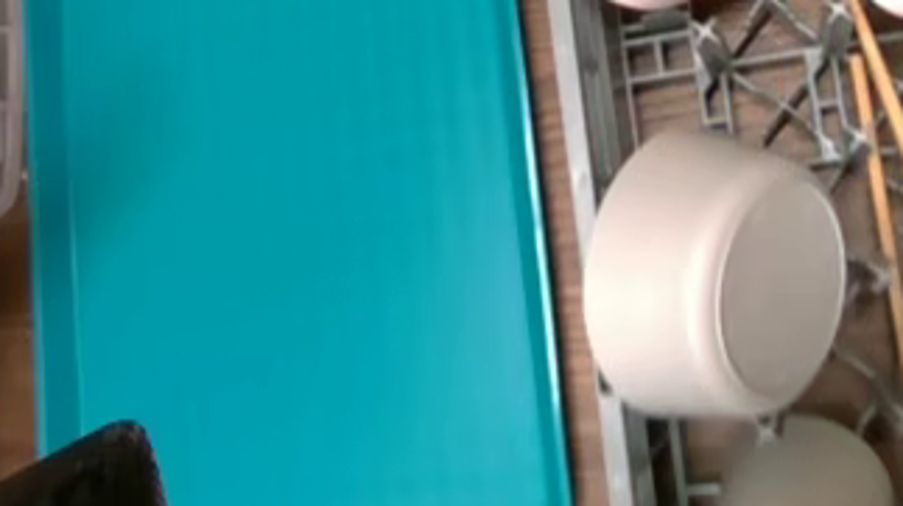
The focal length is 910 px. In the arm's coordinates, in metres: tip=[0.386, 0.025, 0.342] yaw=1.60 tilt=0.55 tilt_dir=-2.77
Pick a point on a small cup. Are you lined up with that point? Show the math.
Small cup: pixel (719, 253)
Where the gripper would land: (723, 300)
Gap right in the image ≈ -0.001 m
Gap up in the image ≈ 0.016 m
Image right, in the arm's axes = (cos(yaw), sin(yaw)) = (cos(1.60), sin(1.60)) = (-0.029, 1.000)
Image up, in the arm's axes = (-sin(yaw), cos(yaw)) = (-1.000, -0.029)
Move = gap right · image right + gap up · image up = -0.001 · (-0.029, 1.000) + 0.016 · (-1.000, -0.029) = (-0.016, -0.001) m
Goal = tip + move = (0.386, 0.025) + (-0.016, -0.001) = (0.370, 0.024) m
Length of the move = √((-0.016)² + (-0.001)²) = 0.016 m
Lined up (within 0.02 m)? 0.016 < 0.02, so yes
